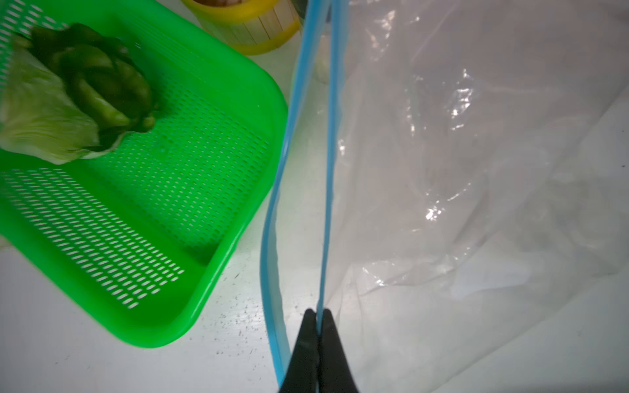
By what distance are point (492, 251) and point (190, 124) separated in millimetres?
402

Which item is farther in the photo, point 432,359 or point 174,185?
point 174,185

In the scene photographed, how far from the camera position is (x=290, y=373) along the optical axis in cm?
6.4

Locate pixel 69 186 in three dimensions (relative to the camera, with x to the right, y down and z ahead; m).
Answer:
(-0.332, -0.010, 0.297)

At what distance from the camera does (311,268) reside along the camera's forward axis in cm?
27.8

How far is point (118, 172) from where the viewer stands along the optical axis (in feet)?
1.048

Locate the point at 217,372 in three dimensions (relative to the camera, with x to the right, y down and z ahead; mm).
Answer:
(-132, 225, 297)

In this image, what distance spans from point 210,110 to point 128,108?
87 millimetres

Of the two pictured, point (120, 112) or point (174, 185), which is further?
point (174, 185)

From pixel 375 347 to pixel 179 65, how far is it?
0.411 meters

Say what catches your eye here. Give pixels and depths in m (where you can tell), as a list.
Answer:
- green basket (154, 221): 0.309 m
- empty zipper bag (459, 170)

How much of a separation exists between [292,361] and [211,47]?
227 millimetres

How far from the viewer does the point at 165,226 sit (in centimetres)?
30.6

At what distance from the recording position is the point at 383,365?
26.1 cm

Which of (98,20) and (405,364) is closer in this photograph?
(405,364)

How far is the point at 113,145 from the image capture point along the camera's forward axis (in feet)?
0.791

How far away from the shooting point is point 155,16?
0.676ft

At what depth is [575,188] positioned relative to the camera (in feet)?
0.766
